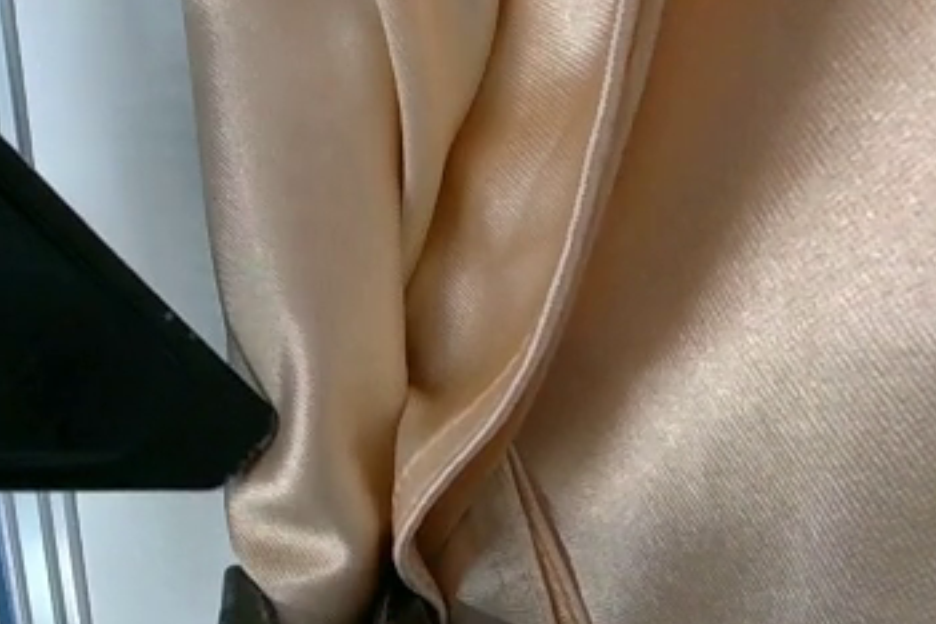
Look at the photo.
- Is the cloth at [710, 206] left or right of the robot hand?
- Right
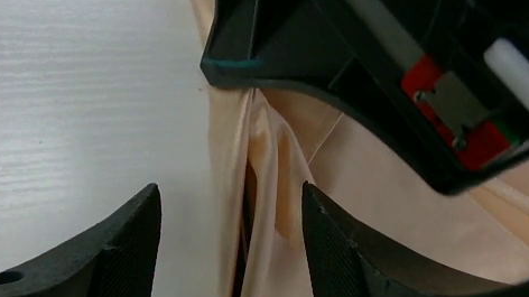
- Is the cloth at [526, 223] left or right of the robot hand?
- Right
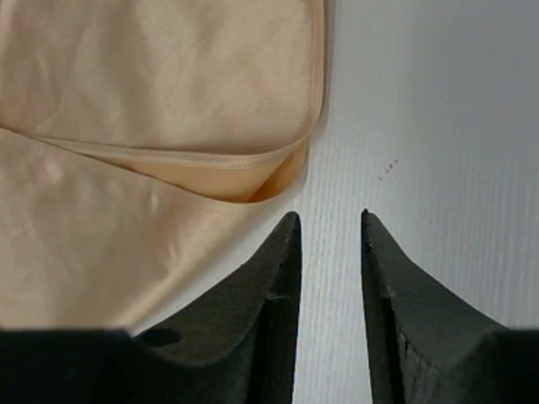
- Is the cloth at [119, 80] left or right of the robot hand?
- Left
